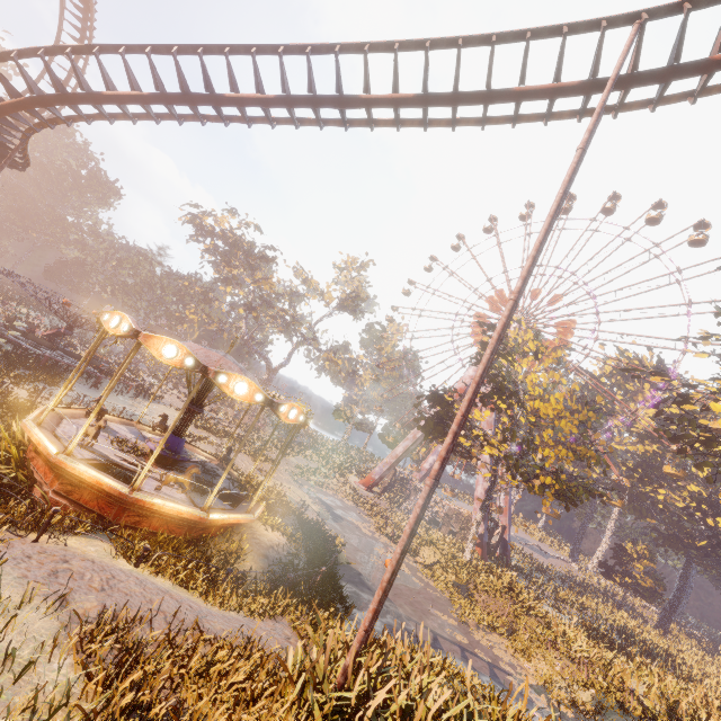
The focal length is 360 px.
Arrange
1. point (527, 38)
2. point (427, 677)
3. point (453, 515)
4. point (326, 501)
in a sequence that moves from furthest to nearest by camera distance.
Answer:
point (453, 515), point (326, 501), point (527, 38), point (427, 677)

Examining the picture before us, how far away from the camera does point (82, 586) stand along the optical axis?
20.1 feet

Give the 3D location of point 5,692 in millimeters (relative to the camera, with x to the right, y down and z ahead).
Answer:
(-3651, 3408, 3703)

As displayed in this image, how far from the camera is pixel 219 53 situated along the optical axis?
457 inches

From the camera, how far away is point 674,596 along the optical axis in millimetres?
43250

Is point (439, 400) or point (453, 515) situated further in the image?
point (453, 515)

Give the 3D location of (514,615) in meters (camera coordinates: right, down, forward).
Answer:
(8.58, 14.24, 20.12)

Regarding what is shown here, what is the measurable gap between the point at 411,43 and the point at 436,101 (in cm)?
170

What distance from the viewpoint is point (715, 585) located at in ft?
195

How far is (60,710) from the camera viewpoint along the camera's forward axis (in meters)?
3.80

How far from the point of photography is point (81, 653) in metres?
4.61

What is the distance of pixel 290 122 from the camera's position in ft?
42.9

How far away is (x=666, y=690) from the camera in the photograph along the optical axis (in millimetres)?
17328

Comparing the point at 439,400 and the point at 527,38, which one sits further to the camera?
the point at 439,400

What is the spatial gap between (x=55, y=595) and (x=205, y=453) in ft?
36.1

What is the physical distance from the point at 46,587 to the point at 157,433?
10.6 meters

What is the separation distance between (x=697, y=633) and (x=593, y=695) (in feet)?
204

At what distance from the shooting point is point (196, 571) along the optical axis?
30.2 feet

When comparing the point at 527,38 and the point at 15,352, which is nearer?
the point at 527,38

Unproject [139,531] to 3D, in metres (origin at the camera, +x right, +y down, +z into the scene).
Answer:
(-5.80, 4.47, 9.45)

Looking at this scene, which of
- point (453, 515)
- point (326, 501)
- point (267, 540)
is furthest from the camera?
point (453, 515)

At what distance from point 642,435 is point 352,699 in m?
58.4

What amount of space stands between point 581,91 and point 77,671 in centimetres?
1535
